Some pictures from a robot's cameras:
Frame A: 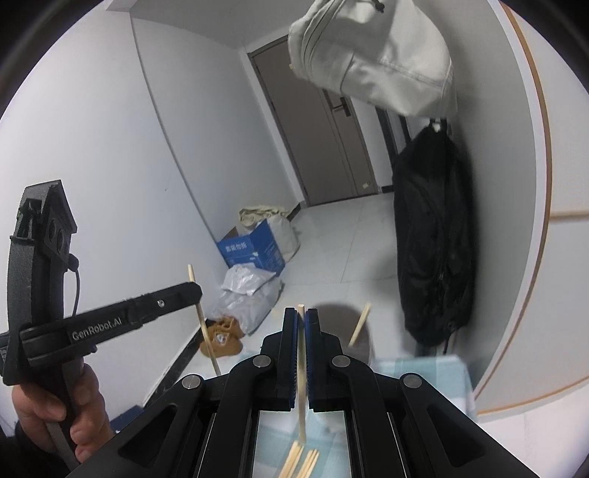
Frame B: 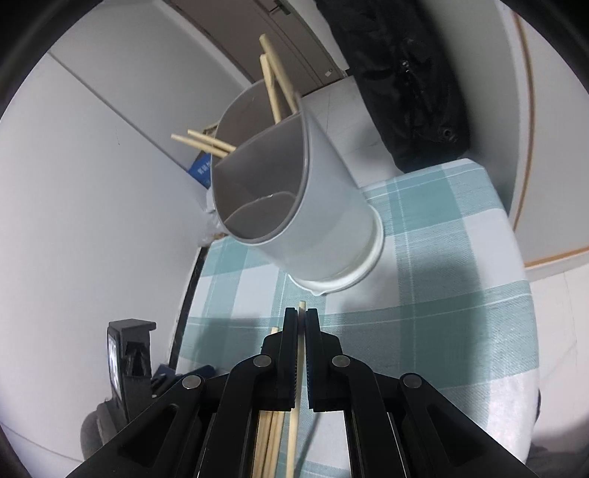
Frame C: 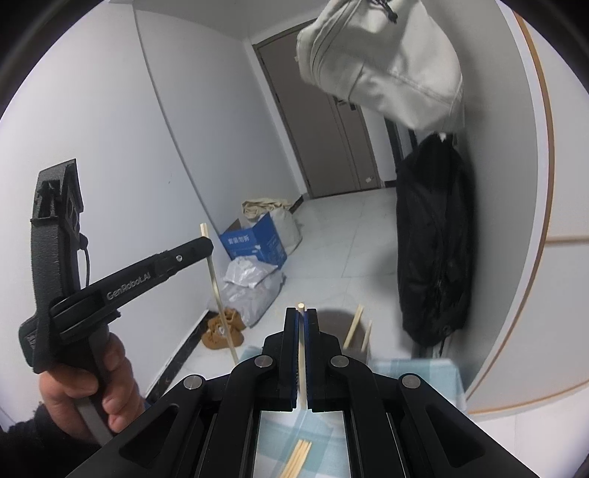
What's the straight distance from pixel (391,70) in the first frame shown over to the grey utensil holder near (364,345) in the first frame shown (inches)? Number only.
13.2

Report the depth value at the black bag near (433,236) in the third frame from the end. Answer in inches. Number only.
11.9

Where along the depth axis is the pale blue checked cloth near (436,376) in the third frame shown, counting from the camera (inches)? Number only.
11.0

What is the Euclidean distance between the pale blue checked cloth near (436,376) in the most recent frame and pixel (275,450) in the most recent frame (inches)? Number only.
11.9

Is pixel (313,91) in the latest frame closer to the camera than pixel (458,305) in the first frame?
No

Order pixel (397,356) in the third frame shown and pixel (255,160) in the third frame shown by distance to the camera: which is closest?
pixel (397,356) in the third frame shown

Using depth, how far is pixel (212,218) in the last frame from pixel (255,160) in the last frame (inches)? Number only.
30.1

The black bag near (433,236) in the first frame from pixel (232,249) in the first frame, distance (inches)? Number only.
49.6

